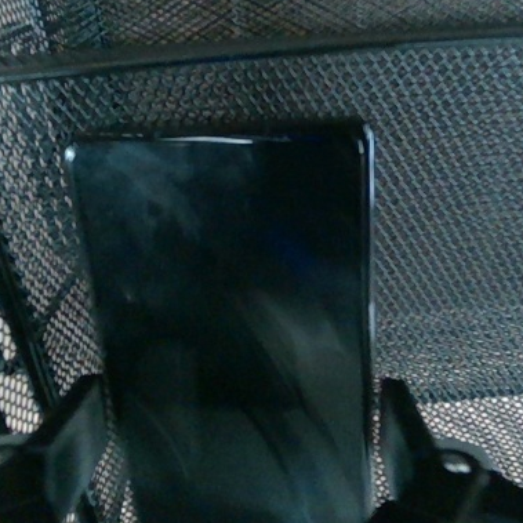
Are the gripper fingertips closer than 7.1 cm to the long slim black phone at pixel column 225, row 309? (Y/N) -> Y
